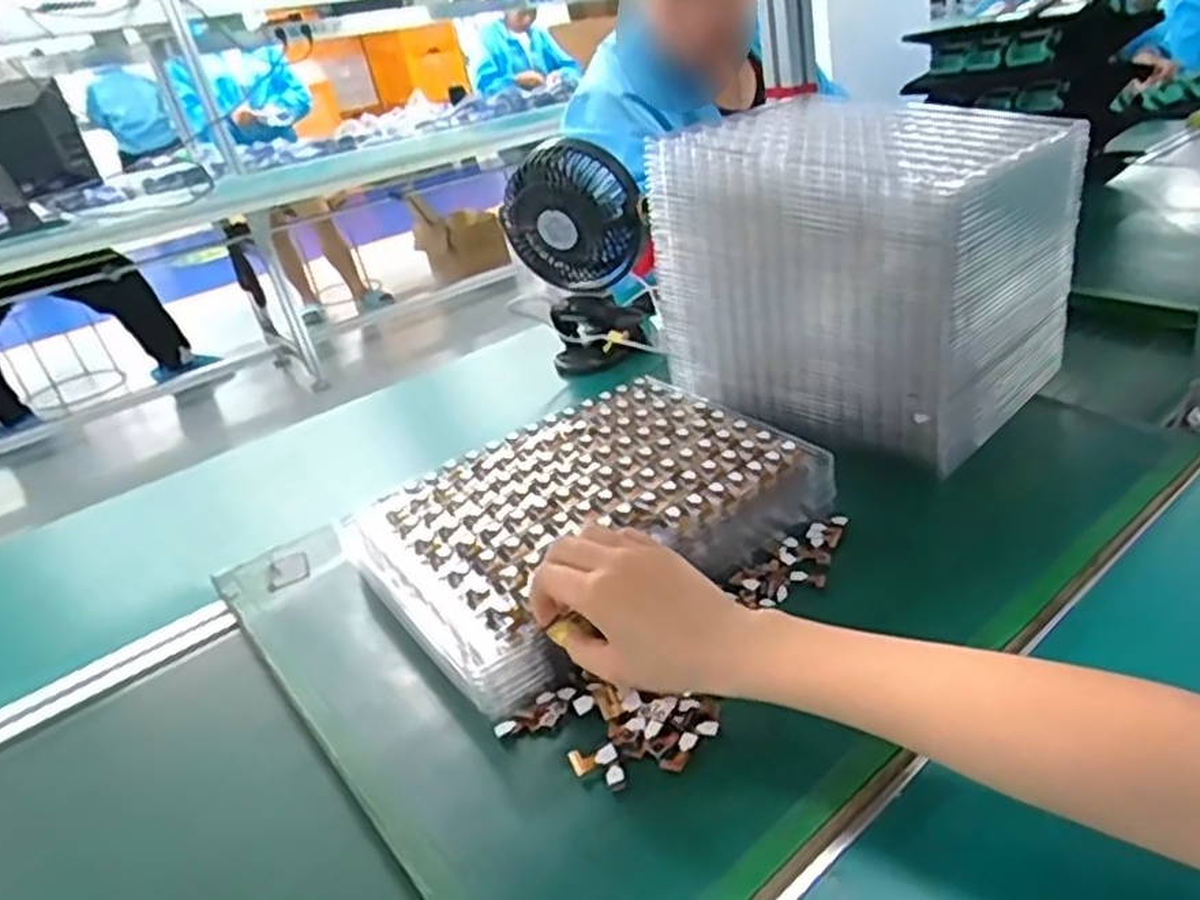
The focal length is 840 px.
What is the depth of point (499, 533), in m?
0.575
